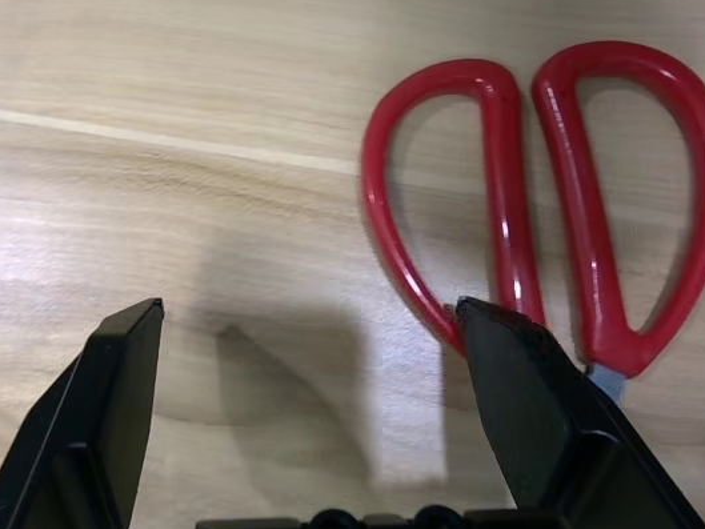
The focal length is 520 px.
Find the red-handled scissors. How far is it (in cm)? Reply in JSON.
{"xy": [619, 351], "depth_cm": 13.1}
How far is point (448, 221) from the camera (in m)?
0.147
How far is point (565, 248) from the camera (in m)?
0.144
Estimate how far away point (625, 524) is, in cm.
7.6
